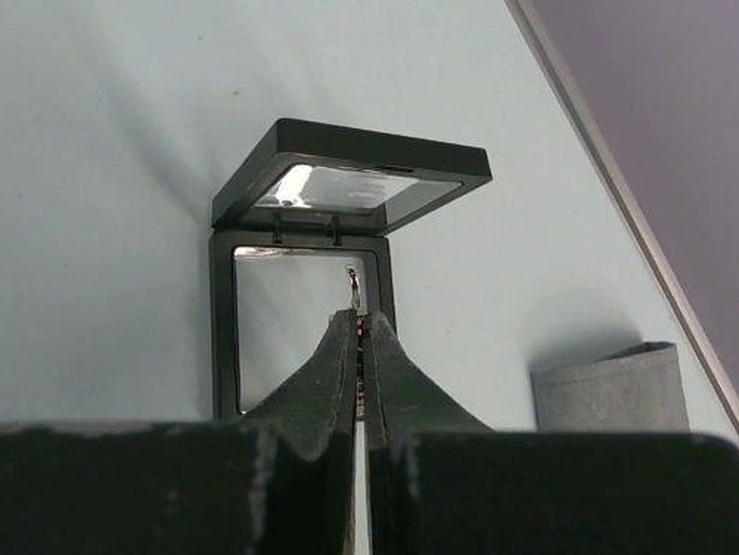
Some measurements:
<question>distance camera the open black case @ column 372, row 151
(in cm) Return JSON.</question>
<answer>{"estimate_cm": 15.6}</answer>
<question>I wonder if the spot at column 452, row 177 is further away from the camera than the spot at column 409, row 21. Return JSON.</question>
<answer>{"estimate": false}</answer>
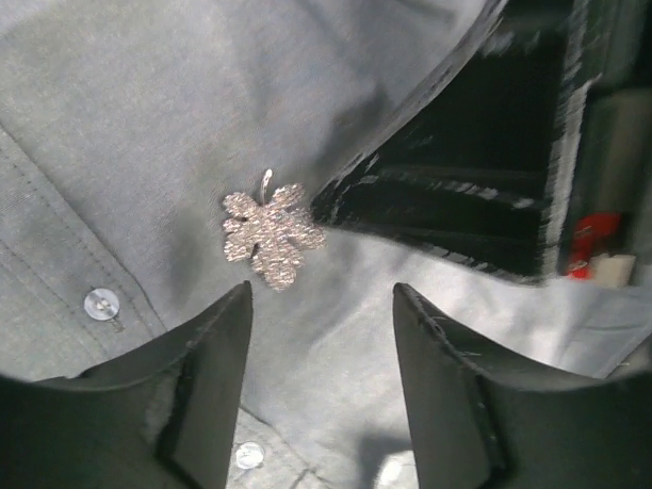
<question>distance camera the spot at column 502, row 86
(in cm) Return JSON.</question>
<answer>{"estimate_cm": 10.0}</answer>
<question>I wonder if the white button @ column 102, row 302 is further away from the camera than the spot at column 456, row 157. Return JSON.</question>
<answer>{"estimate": true}</answer>
